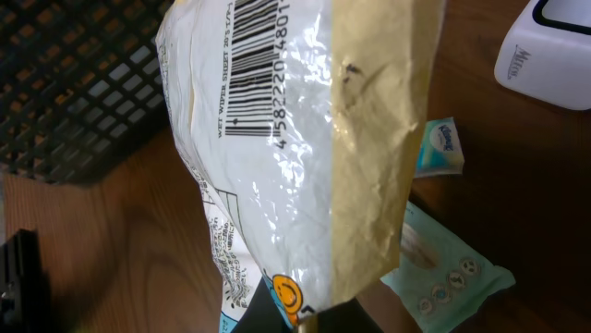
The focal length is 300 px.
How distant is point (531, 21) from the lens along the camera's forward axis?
26.1cm

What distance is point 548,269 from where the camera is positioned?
0.743 ft

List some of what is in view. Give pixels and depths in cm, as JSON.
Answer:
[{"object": "barcode", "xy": [254, 64], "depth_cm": 7.4}]

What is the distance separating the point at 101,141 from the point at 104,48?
152mm

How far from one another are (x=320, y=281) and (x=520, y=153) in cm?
29.2

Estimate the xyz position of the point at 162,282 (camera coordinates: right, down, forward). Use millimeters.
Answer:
(-156, 141, 357)

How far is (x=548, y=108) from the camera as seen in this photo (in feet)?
0.925

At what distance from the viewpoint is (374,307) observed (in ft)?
0.852

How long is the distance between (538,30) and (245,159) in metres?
0.308

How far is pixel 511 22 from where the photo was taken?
34.4cm

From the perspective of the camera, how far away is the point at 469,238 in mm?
256

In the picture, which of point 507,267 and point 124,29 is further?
point 124,29

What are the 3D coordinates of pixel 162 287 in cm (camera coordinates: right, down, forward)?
(-15.6, 14.5, 35.5)

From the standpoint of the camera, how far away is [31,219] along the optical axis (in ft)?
1.737

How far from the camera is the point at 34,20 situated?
1.042 ft

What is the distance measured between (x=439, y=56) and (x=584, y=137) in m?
0.164

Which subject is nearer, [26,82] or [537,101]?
[537,101]

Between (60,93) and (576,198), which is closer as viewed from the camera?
(576,198)
